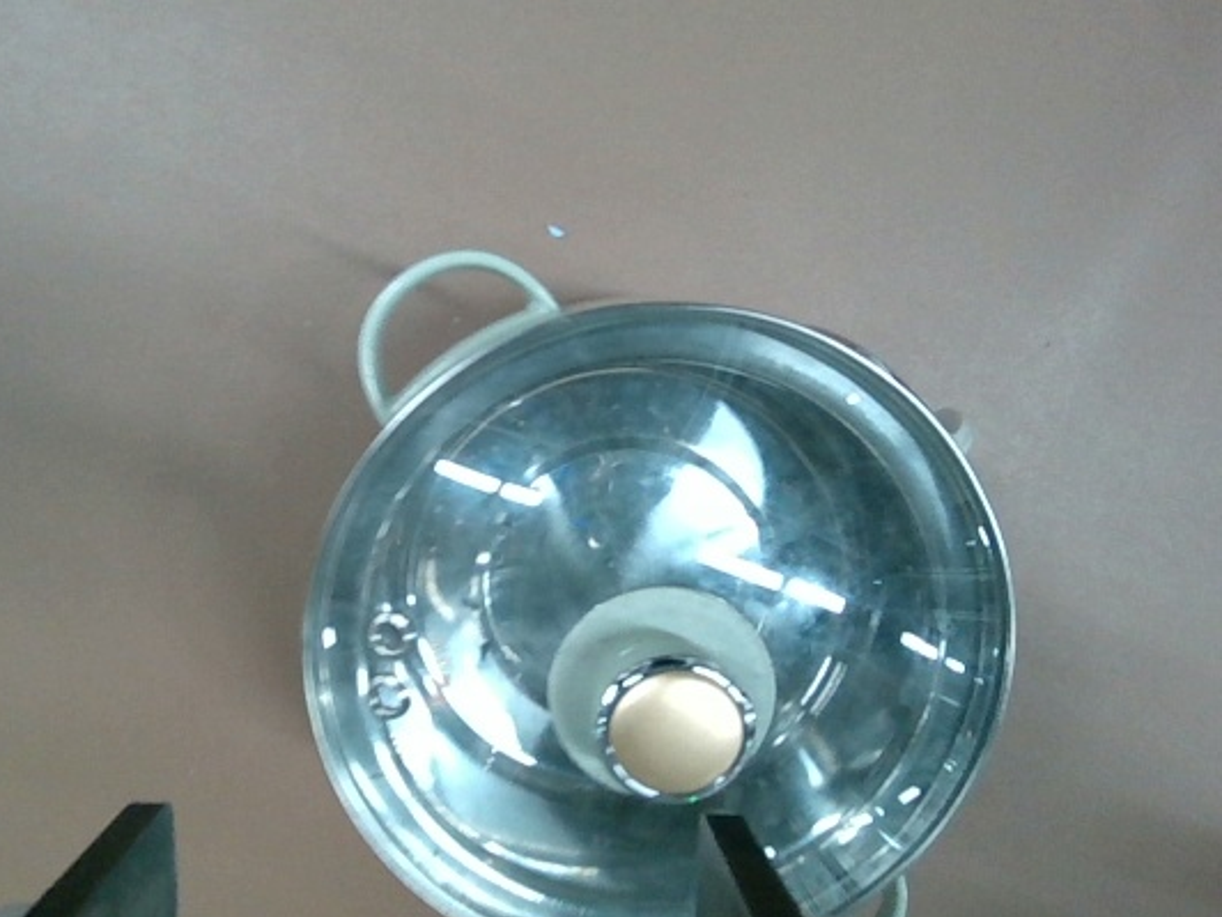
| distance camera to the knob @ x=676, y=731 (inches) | 9.6 |
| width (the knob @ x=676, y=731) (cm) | 3.8 |
